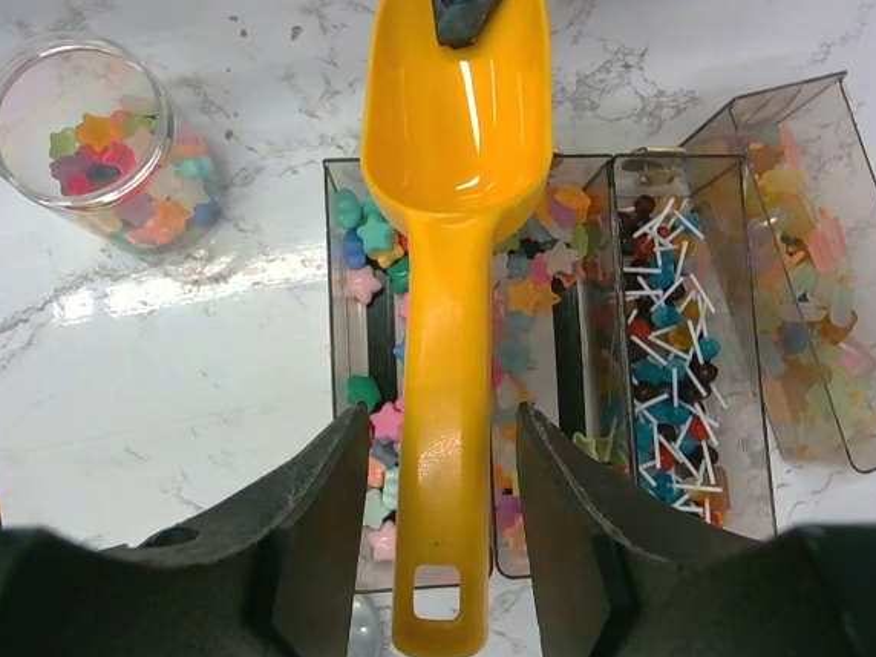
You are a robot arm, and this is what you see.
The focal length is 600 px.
### Ignoring left-right and up-down, how far ahead of the fingers along the gripper's axis is the box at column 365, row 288, in mm?
~181 mm

### Tell me if the tool tip is pointed at the scoop bowl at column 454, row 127 with no more than 30 mm of miss.
Yes

### which way to nudge the arm for the box, left or right
Left

### Give the horizontal offset in the image from the fingertips to the scoop handle. Use mm.
Right 2 mm

